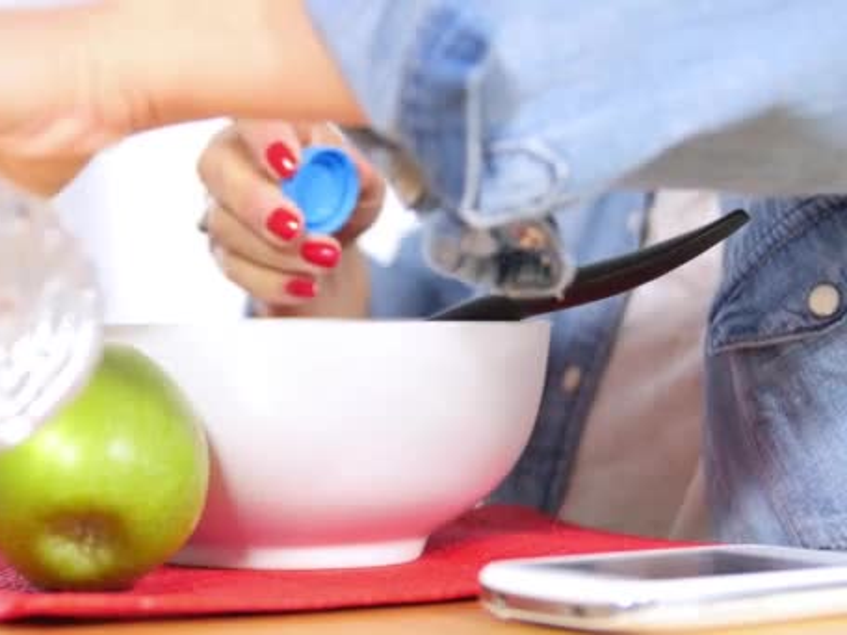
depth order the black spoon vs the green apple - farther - the black spoon
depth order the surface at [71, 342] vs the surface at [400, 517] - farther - the surface at [400, 517]
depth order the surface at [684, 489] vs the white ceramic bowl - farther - the surface at [684, 489]
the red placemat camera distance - 0.81 m
